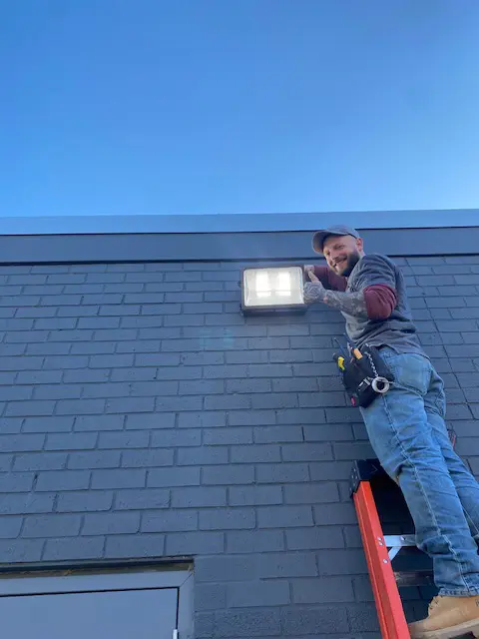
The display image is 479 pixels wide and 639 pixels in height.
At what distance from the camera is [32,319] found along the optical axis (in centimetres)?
338

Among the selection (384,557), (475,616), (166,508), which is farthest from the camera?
(166,508)

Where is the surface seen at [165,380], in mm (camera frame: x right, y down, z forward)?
(-472, 390, 3059)

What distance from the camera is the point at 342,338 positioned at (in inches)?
130

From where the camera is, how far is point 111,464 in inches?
105

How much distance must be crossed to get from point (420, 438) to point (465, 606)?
2.00ft

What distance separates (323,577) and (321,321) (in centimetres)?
163

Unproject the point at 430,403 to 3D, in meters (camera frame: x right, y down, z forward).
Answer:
(0.93, 0.41, 2.34)

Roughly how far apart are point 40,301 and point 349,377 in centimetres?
234

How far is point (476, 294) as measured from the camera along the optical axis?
3625mm

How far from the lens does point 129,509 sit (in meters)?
2.51

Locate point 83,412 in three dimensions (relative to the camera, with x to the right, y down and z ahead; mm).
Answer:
(-940, 562, 2898)

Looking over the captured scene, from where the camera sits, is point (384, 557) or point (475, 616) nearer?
point (475, 616)

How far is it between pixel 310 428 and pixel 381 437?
75 centimetres

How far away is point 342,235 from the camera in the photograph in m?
2.93

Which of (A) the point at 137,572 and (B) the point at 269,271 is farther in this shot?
(B) the point at 269,271

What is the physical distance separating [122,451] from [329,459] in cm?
118

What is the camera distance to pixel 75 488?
8.48 ft

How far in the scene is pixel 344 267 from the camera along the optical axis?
293 cm

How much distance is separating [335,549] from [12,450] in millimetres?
1848

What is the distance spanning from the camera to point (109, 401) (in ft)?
9.68

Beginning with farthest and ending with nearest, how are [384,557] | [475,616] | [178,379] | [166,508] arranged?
[178,379], [166,508], [384,557], [475,616]

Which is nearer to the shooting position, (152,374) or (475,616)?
(475,616)
